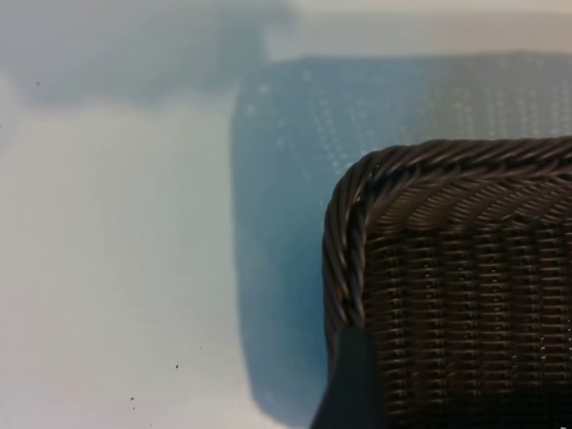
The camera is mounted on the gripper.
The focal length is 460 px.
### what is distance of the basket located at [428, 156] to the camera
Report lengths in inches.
Looking through the camera, the basket located at [428, 156] is about 6.9 in away.

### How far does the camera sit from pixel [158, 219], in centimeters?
The distance between the lens and pixel [158, 219] is 18.2 cm.

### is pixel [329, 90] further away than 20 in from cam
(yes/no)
no

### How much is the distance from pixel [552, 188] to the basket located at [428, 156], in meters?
Going straight from pixel [552, 188] to the basket located at [428, 156] covers 0.069 m.

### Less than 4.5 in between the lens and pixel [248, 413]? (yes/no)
no

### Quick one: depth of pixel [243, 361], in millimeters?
In this image, the depth of pixel [243, 361] is roughly 190 mm.

